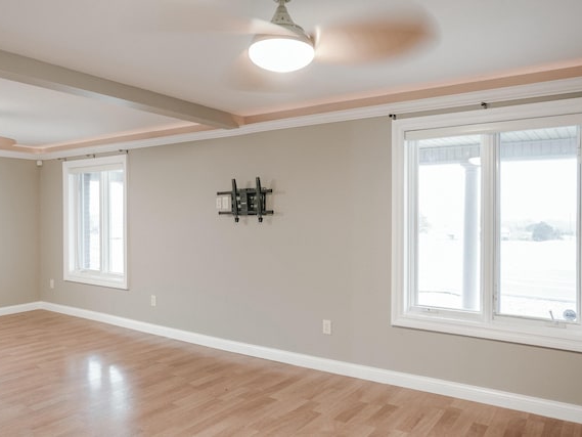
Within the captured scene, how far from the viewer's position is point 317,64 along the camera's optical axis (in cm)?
307

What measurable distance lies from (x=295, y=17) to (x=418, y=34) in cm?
72

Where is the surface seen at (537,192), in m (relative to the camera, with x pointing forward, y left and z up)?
(3.35, -1.79, 0.19)

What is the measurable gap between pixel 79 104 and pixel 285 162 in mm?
1932

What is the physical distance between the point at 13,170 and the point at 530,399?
6.93 m

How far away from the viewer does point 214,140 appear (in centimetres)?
499

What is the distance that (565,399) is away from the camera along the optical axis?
3.14 meters

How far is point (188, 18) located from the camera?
7.70ft

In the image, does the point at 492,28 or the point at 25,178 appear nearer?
the point at 492,28

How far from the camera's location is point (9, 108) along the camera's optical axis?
432cm

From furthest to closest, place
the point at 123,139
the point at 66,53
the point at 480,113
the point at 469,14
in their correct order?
the point at 123,139
the point at 480,113
the point at 66,53
the point at 469,14

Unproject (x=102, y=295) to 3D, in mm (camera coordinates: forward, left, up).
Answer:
(6101, 2454, -1001)

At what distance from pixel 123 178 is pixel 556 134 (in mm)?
4767

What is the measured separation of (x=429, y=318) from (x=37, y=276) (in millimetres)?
5921

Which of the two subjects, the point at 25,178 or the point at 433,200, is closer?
the point at 433,200

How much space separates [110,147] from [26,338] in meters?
2.45

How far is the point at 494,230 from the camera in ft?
11.4

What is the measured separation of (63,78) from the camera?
3075 mm

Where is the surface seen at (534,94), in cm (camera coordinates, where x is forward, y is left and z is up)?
(320, -169, 86)

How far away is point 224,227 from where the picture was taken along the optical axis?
492cm

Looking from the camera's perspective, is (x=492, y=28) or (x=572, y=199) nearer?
(x=492, y=28)

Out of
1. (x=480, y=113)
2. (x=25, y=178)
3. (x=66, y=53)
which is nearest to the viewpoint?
(x=66, y=53)

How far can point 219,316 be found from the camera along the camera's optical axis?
16.3 ft
